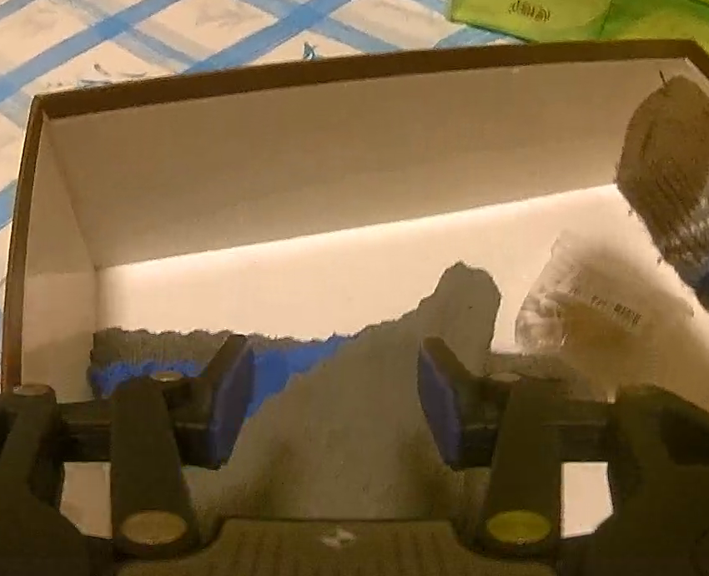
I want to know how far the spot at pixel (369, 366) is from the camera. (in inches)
11.2 in
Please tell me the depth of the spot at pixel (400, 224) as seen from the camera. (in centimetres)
35.2 cm
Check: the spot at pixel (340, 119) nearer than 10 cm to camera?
no
